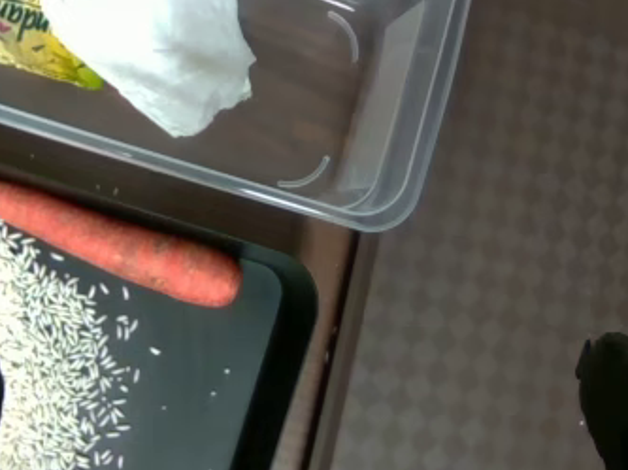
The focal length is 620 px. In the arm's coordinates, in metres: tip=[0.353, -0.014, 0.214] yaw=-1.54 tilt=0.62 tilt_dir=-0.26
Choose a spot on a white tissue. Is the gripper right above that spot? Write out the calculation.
White tissue: at (140, 2)
Where the gripper would land: (206, 278)
Offset right in the picture: about -0.035 m
Offset up in the picture: about 0.128 m
Picture right, in the arm's axes = (cos(yaw), sin(yaw)) = (cos(-1.54), sin(-1.54)) = (0.031, -1.000)
Picture up, in the arm's axes = (-sin(yaw), cos(yaw)) = (1.000, 0.031)
Move = offset right * picture right + offset up * picture up = -0.035 * (0.031, -1.000) + 0.128 * (1.000, 0.031) = (0.127, 0.039) m
New position = tip + move = (0.353, -0.014) + (0.127, 0.039) = (0.480, 0.025) m
Length of the move = sqrt(0.127^2 + 0.039^2) = 0.133 m
Lined up (within 0.02 m)? 0.133 >= 0.02, so no
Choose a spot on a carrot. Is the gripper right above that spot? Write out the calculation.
Carrot: at (165, 263)
Where the gripper would land: (206, 278)
Offset right in the picture: about -0.020 m
Offset up in the picture: about 0.007 m
Picture right, in the arm's axes = (cos(yaw), sin(yaw)) = (cos(-1.54), sin(-1.54)) = (0.031, -1.000)
Picture up, in the arm's axes = (-sin(yaw), cos(yaw)) = (1.000, 0.031)
Move = offset right * picture right + offset up * picture up = -0.020 * (0.031, -1.000) + 0.007 * (1.000, 0.031) = (0.006, 0.020) m
New position = tip + move = (0.353, -0.014) + (0.006, 0.020) = (0.359, 0.006) m
Length of the move = sqrt(0.006^2 + 0.020^2) = 0.021 m
Lined up (within 0.02 m)? 0.021 >= 0.02, so no
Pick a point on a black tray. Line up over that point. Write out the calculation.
Black tray: at (206, 408)
Where the gripper would land: (206, 278)
Offset right in the picture: about 0.003 m
Offset up in the picture: about -0.066 m
Picture right, in the arm's axes = (cos(yaw), sin(yaw)) = (cos(-1.54), sin(-1.54)) = (0.031, -1.000)
Picture up, in the arm's axes = (-sin(yaw), cos(yaw)) = (1.000, 0.031)
Move = offset right * picture right + offset up * picture up = 0.003 * (0.031, -1.000) + (-0.066) * (1.000, 0.031) = (-0.066, -0.005) m
New position = tip + move = (0.353, -0.014) + (-0.066, -0.005) = (0.287, -0.019) m
Length of the move = sqrt((-0.066)^2 + (-0.005)^2) = 0.066 m
Lined up before the move (within 0.02 m)? 0.066 >= 0.02, so no
